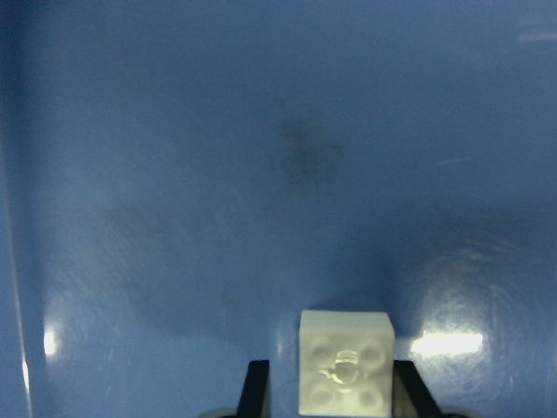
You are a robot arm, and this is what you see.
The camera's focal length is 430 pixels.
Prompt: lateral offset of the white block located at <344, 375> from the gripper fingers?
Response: Probably 0.2 centimetres to the right.

